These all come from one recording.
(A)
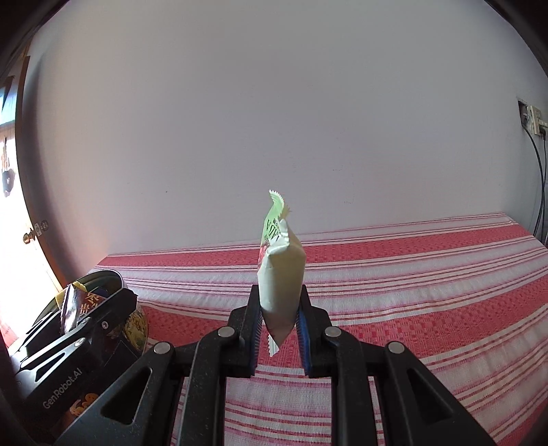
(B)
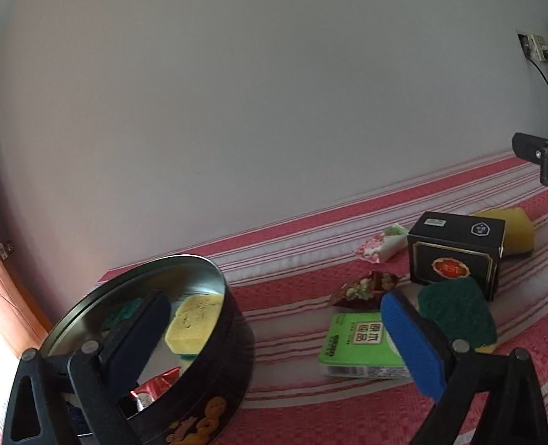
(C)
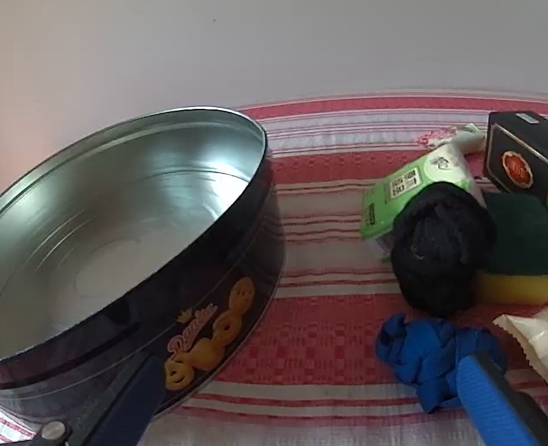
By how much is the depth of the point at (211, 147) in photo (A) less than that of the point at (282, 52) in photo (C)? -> 8.0 cm
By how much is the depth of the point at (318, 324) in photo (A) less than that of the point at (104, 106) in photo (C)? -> 43.4 cm
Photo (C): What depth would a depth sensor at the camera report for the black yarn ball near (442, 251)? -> 12.7 cm
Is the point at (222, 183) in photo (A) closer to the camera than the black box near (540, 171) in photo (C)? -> nope
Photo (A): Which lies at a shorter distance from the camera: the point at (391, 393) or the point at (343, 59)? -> the point at (391, 393)
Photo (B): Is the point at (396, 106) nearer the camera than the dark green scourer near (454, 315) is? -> nope
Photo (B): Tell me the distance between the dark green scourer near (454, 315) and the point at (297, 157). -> 37.3 cm
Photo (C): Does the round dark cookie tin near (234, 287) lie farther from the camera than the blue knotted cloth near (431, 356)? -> yep
